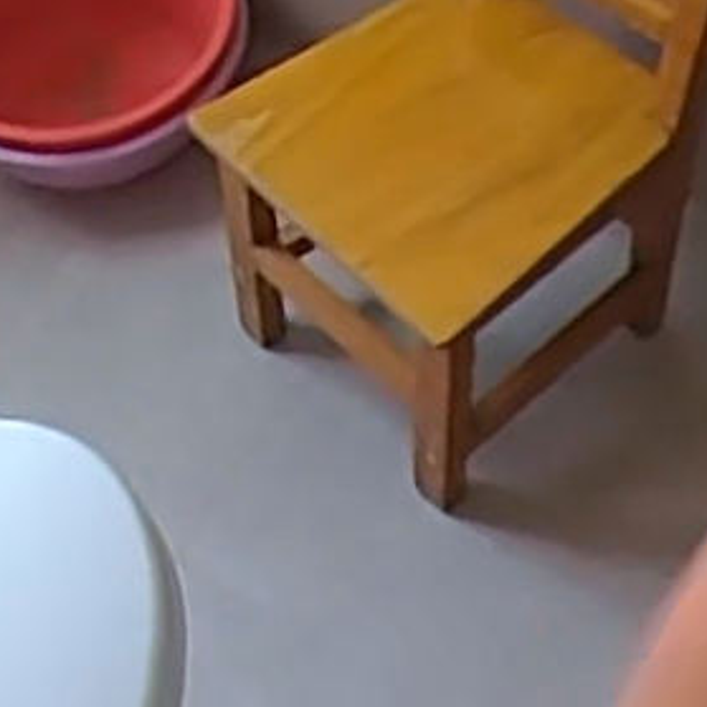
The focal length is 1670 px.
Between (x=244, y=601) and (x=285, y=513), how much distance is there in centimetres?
10.5

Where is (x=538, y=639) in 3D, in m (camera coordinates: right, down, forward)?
(0.158, 0.246, 1.482)

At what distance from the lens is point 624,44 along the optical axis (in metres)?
1.40

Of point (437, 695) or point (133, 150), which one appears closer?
point (437, 695)

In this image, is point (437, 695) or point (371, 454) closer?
point (437, 695)

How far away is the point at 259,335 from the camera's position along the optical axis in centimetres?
160.4

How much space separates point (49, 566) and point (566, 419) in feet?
2.06

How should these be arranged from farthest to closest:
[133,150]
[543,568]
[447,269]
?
[133,150] > [543,568] > [447,269]

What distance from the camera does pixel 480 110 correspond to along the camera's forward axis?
140.5 centimetres

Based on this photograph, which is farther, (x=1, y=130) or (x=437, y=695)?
(x=1, y=130)

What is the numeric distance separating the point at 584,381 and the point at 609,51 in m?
0.33

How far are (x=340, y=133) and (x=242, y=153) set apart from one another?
8.3 centimetres

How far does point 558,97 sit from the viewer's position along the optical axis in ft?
4.60

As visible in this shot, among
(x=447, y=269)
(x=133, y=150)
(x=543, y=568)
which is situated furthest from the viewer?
(x=133, y=150)

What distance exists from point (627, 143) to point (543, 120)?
72 millimetres

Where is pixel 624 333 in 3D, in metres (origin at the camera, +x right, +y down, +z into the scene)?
(0.249, -0.020, 1.583)

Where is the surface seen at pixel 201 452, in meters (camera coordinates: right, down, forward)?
(-0.141, 0.092, 1.553)

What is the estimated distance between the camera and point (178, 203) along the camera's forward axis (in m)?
1.76

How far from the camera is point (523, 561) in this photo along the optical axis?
59.33 inches

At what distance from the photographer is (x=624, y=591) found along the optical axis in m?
1.45

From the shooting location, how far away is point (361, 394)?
1620mm

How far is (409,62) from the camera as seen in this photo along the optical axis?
56.58 inches

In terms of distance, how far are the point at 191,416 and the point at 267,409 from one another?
74 mm
